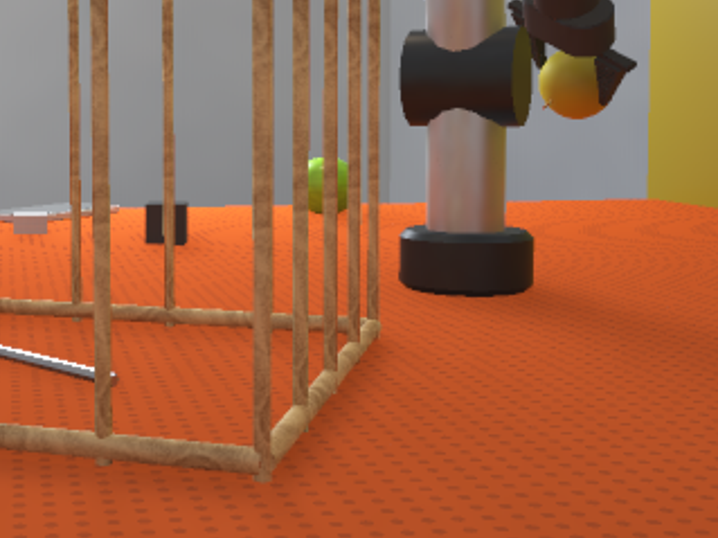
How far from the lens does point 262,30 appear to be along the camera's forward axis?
34.0 cm

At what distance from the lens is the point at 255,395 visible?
0.355 metres

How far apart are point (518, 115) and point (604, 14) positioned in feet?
1.023

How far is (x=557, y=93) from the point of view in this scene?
3.473ft

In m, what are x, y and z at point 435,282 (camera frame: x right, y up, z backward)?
(0.042, -0.007, -0.709)

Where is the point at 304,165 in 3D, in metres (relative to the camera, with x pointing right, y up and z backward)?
(-0.018, 0.035, -0.401)

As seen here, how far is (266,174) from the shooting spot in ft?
1.135

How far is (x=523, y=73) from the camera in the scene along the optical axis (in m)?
0.717

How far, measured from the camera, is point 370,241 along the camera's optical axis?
0.571m

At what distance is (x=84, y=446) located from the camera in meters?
0.364

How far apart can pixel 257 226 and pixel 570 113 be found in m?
0.759

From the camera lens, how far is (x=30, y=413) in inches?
16.63

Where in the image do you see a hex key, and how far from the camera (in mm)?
(25, 361), 496 mm
